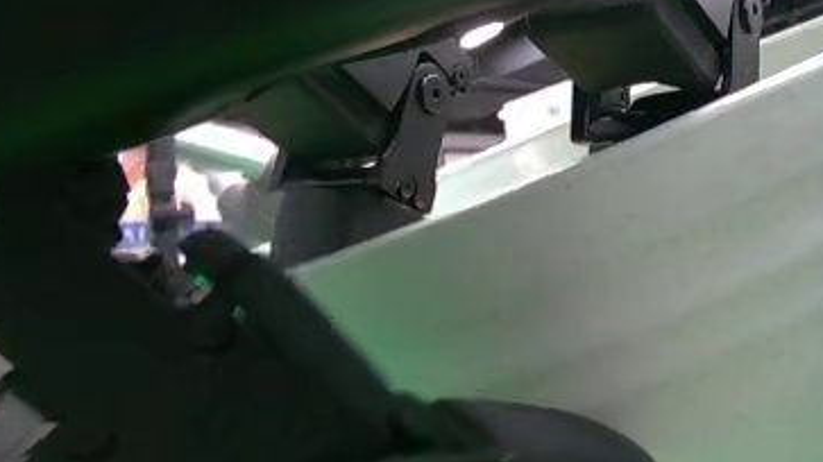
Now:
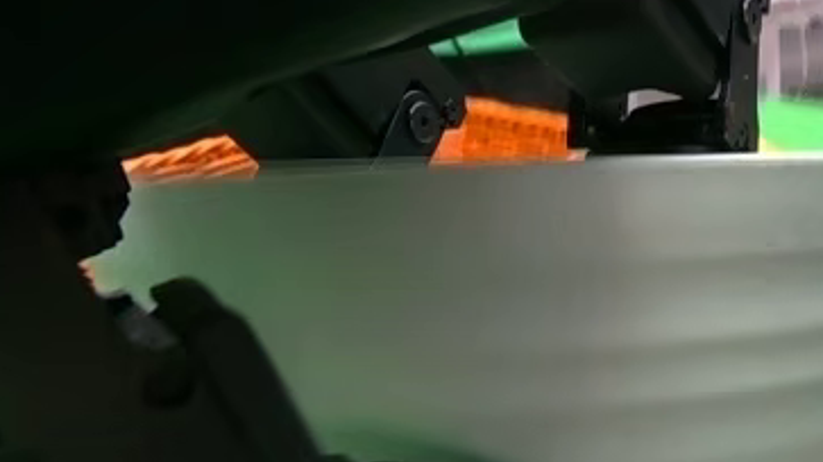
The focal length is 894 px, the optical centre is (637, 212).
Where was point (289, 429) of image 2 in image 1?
on the gripper
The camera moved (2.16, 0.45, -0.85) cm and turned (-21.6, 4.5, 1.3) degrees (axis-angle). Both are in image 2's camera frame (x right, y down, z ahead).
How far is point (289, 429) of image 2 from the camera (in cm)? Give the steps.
In image 1: it moves with the camera, so can't triangulate
Depth ≈ 7.4 cm
